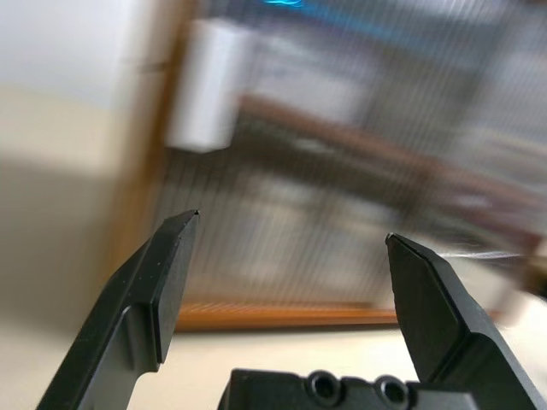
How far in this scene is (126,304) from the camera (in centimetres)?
6.6

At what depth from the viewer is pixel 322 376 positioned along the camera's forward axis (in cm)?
6.2

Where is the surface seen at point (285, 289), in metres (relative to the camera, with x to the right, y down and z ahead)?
(0.008, 0.057, 0.231)

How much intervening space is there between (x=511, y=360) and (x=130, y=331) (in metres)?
0.075

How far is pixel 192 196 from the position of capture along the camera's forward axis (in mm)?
179

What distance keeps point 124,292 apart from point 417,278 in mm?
72

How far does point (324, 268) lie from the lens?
0.238 metres

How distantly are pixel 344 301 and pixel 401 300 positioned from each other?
0.523 ft

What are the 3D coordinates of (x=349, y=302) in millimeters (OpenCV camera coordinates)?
(57, 73, 253)

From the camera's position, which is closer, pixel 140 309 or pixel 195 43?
pixel 140 309

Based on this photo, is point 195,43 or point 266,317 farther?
point 266,317

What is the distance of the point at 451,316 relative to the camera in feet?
0.240

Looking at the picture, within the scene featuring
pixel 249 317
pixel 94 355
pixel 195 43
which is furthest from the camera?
pixel 249 317

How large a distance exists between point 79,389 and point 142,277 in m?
0.023

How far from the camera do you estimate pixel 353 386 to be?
0.061m

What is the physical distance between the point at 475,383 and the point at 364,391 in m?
0.027

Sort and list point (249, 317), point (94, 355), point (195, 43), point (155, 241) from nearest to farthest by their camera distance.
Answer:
point (94, 355)
point (155, 241)
point (195, 43)
point (249, 317)

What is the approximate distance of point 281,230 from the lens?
0.216 metres

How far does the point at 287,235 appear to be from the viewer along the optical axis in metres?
0.219

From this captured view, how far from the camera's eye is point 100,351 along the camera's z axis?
5.9 centimetres

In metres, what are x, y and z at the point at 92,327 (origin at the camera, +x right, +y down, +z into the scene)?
(-0.034, 0.023, 0.062)

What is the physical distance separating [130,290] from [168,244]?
0.015 meters

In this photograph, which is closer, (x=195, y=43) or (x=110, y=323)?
(x=110, y=323)
